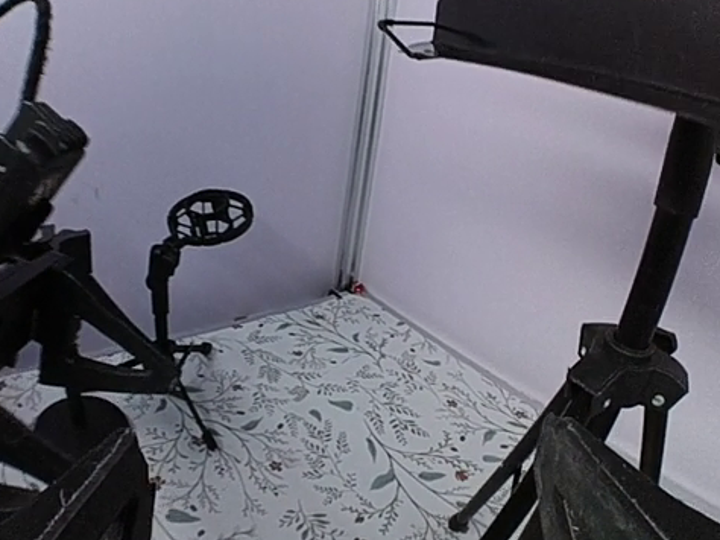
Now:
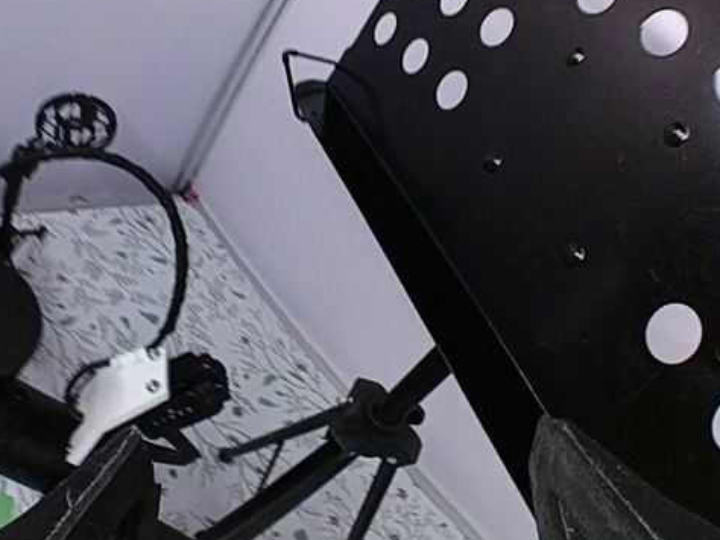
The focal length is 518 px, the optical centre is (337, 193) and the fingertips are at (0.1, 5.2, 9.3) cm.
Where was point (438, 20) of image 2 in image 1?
out of view
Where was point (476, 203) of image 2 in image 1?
[615, 6]
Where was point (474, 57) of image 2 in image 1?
out of view
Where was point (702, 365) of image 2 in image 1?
out of view
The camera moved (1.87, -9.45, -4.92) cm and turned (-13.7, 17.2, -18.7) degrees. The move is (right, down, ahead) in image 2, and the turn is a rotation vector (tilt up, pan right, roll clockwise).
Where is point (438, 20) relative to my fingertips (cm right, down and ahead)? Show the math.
In image 1: out of view, so can't triangulate
Estimated depth ≈ 29.3 cm
Right of the camera ≈ 6.0 cm
Down from the camera ≈ -10.3 cm
From the fingertips = (right, down, depth) - fingertips = (6.0, -10.3, 29.3) - (0.1, 5.2, 9.3) = (5.9, -15.5, 20.0) cm
Is that point where the fingertips would close? no
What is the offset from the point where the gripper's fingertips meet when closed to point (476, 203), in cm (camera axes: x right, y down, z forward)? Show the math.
In image 1: (615, 6)
Lens distortion: significant, but it mostly cancels in the depth
With the camera's turn undone = (615, 6) rotated by (13.7, -17.2, 18.7) degrees = (517, -37)
Parallax in y = -37 - 203 = -240 px
Pixels from centre = -37 - 193 = -230 px
Depth = (focal length * move down - pixels from centre * move ahead) / parallax = (518 * (-9.45) - (-230) * (-4.92)) / (-240) = (-4895.1 - 1131.6) / (-240) = -6026.7 / (-240) = 25.1 cm
Right of the camera ≈ 6.9 cm
Down from the camera ≈ 0.5 cm
From the fingertips = (right, down, depth) - fingertips = (6.9, 0.5, 25.1) - (0.1, 5.2, 9.3) = (6.8, -4.7, 15.8) cm
Is that point where the fingertips would close? no
